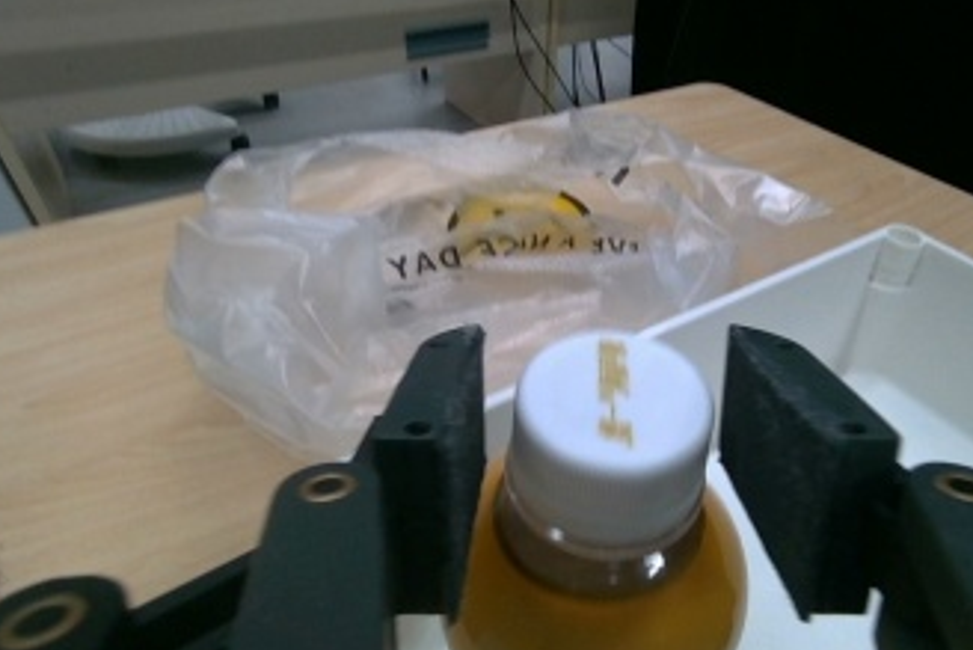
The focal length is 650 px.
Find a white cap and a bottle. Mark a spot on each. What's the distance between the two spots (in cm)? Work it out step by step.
White cap: pixel (612, 396), depth ~ 8.1 cm
Bottle: pixel (603, 592), depth ~ 8.2 cm
Gap in the image plane ~ 2.5 cm
Depth gap = 8.2 - 8.1 = 0.1 cm
Total distance = sqrt(gap in the image plane**2 + depth gap**2) = sqrt(2.5**2 + 0.1**2) = 2.5 cm
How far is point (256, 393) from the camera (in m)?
0.22
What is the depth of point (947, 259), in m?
0.29
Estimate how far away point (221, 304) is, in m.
0.25
